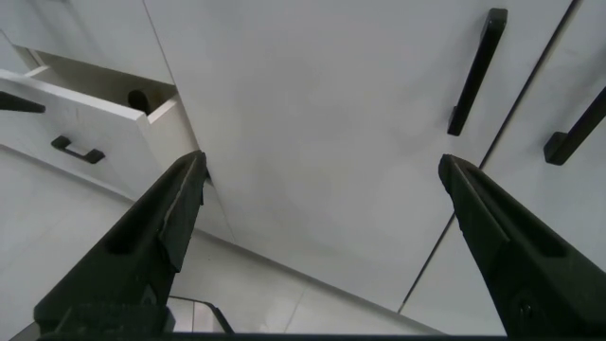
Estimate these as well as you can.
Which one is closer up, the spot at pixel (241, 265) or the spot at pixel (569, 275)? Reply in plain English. Going with the spot at pixel (569, 275).
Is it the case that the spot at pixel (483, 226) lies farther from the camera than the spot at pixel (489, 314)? No.
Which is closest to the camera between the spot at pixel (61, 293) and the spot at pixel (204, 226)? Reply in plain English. That would be the spot at pixel (61, 293).
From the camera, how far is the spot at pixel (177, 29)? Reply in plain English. Looks like 364 millimetres.
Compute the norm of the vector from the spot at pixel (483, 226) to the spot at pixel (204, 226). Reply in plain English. It comes to 735 millimetres.
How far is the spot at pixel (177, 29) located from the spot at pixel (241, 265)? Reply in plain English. I'd say 628 millimetres.
